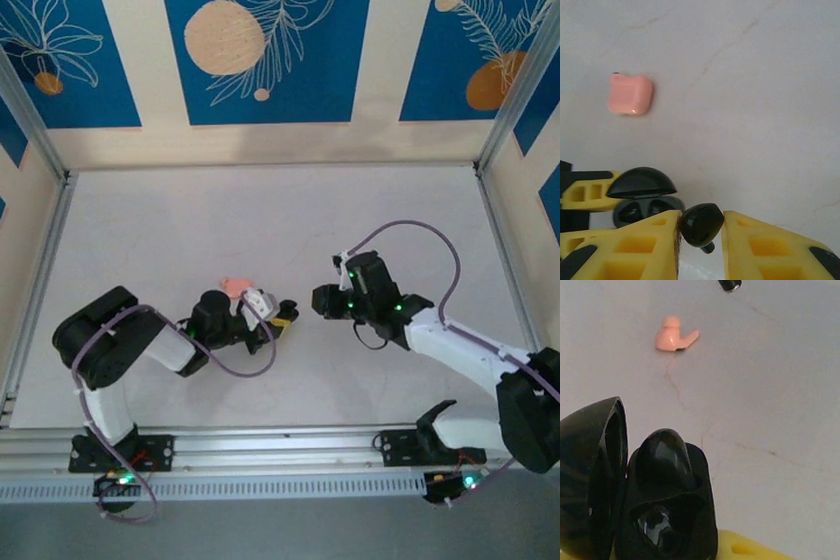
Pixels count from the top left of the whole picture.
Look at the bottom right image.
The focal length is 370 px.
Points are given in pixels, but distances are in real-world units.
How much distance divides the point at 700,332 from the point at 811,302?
104 millimetres

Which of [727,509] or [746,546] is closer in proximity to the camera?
[746,546]

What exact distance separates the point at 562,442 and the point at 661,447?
0.03 m

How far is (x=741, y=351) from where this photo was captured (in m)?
0.24

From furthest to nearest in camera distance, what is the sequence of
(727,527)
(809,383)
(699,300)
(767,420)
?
(699,300) > (809,383) > (767,420) > (727,527)

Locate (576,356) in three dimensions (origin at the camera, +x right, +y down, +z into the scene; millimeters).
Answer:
(-76, -39, 221)

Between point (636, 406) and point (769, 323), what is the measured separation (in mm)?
128

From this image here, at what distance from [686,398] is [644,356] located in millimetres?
45

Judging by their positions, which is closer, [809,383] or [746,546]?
[746,546]

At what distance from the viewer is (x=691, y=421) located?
19.3cm

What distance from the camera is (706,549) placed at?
6.9cm

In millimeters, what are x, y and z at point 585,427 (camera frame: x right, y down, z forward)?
(-24, 2, 76)

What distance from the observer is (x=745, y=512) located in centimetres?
15.9

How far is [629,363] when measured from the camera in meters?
0.22

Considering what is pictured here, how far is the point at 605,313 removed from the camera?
25.9 centimetres

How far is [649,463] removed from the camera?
8.6cm

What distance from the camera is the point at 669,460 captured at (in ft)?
0.28

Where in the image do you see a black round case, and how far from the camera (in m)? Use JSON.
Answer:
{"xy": [665, 516], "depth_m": 0.078}

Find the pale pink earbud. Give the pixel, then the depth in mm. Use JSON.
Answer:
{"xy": [675, 336], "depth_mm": 227}
